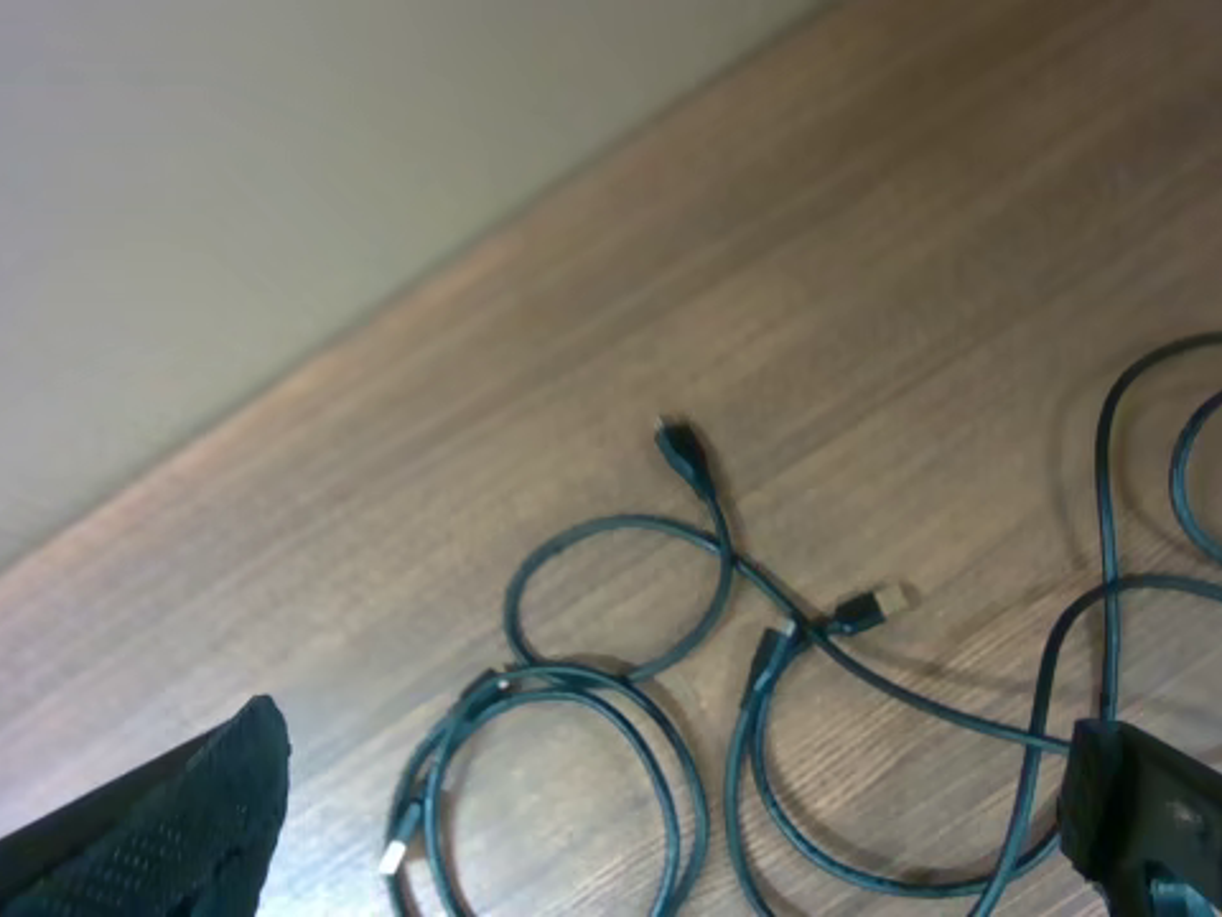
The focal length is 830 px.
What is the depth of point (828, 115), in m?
0.504
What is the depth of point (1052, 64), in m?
0.484
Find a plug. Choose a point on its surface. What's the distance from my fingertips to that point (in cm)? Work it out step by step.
Where the fingertips would meet: at (685, 759), depth ≈ 9.5 cm
Plug: at (879, 602), depth ≈ 37.8 cm
Forward = object depth - fingertip depth = 37.8 - 9.5 = 28.3 cm
Right of the fingertips ≈ 8.8 cm
Down from the fingertips ≈ 3.2 cm
Straight-line distance = √(forward² + right² + down²) = √(28.3² + 8.8² + 3.2²) = 29.8 cm
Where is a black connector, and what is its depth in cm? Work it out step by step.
Position in the image: (681, 447)
Edges: (665, 419), (710, 495)
Size in pixels = √((710 - 665)² + (495 - 419)²) = 88 px
True size ≈ 4.7 cm
Distance from the camera = focal length · true size / size in pixels = 830 · 4.7 / 88 = 44.3 cm
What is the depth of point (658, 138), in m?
0.527
